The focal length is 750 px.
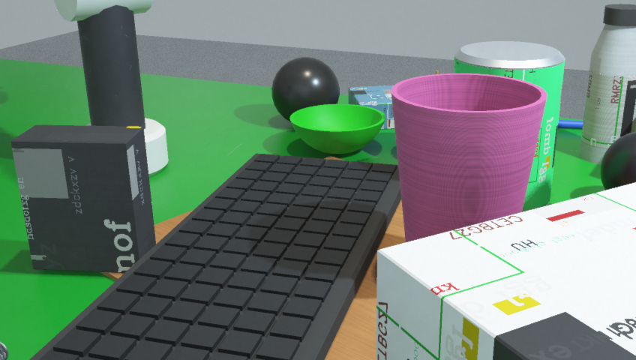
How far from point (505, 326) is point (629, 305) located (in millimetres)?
48

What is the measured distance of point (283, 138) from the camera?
0.703 meters

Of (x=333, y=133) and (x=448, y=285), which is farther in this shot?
(x=333, y=133)

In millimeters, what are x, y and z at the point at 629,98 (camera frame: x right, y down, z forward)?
(250, -65, 600)

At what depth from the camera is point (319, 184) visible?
539 millimetres

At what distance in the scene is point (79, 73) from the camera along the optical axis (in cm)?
97.0

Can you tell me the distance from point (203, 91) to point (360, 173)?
36.6 cm

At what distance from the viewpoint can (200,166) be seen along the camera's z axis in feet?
2.086

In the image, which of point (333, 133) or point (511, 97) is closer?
point (511, 97)

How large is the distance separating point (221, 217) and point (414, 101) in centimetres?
15.1

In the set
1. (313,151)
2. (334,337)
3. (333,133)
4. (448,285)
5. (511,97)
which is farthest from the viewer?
(313,151)

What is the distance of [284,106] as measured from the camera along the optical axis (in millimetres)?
710

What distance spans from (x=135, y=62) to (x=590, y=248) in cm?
40.6

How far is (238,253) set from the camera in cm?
44.1

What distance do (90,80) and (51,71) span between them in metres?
0.432

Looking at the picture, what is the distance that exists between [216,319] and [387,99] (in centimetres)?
40.2

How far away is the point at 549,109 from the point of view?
0.498 m

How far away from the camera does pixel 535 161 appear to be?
0.507m

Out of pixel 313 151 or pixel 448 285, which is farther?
pixel 313 151

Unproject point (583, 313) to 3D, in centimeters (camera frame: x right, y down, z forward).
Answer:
(9.3, 4.7, 26.0)

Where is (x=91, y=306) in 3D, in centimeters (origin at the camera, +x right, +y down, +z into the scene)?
(-11.9, 6.6, 39.1)

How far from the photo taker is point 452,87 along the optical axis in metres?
0.444

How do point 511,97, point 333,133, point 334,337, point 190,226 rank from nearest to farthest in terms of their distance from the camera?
point 334,337, point 511,97, point 190,226, point 333,133
